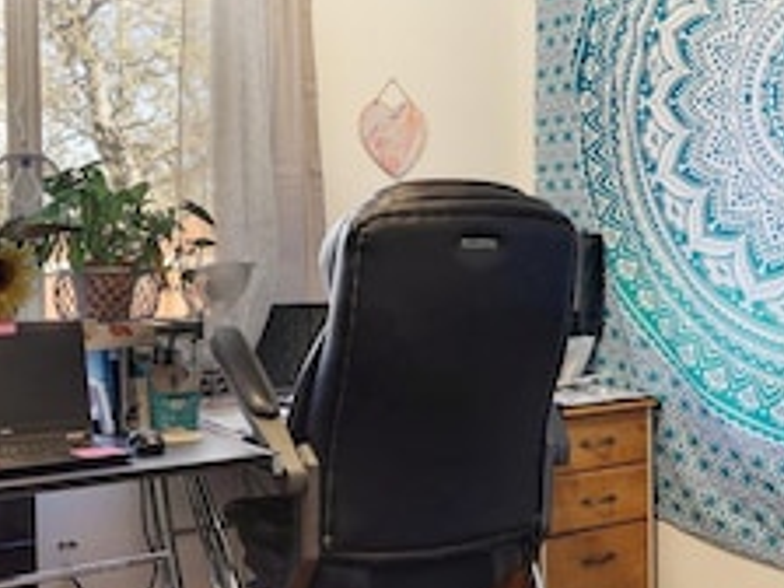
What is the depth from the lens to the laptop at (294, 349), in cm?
276.8
